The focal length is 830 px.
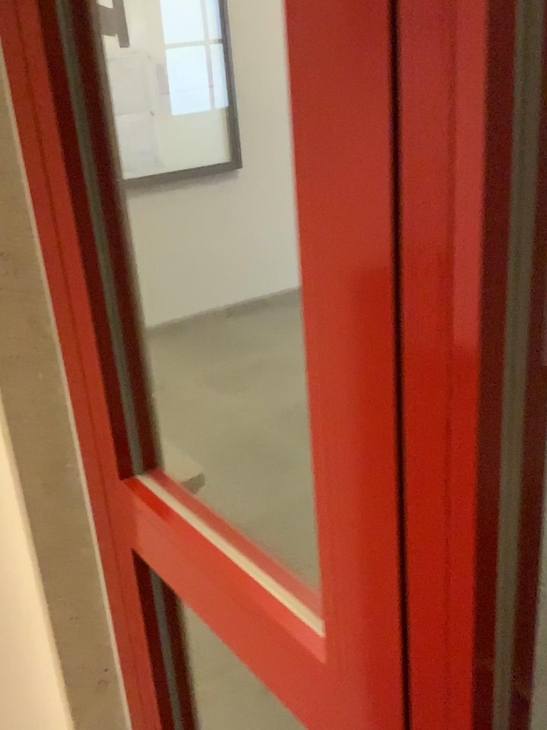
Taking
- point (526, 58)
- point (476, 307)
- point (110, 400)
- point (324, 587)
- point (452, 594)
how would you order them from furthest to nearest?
point (110, 400) → point (324, 587) → point (452, 594) → point (476, 307) → point (526, 58)

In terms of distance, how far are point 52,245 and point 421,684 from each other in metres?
0.62

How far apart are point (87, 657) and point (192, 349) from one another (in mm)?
495

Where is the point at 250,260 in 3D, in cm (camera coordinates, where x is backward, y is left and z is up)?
(-134, 4, 17)

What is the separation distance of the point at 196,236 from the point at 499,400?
890mm

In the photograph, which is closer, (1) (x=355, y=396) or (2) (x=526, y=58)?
(2) (x=526, y=58)

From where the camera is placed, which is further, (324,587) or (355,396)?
(324,587)

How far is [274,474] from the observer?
1.46 meters

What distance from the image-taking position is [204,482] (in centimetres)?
142

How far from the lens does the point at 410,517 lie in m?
0.48

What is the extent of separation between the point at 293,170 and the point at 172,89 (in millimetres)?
774

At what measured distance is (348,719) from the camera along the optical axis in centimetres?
64

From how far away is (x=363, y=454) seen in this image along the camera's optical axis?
1.67 feet

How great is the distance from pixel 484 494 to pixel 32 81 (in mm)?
617

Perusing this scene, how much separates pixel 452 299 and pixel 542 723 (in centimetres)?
203

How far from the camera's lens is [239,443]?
143cm

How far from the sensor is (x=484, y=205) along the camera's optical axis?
42cm

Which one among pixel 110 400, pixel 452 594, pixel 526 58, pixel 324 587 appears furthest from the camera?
pixel 110 400

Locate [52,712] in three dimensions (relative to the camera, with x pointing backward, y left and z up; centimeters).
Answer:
(-135, 37, -58)

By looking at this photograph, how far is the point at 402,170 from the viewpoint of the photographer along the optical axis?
0.41m

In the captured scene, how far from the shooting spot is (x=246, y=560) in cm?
79

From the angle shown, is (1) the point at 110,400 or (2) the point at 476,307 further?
(1) the point at 110,400

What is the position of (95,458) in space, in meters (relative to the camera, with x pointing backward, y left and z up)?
(-1.03, 0.22, -0.12)
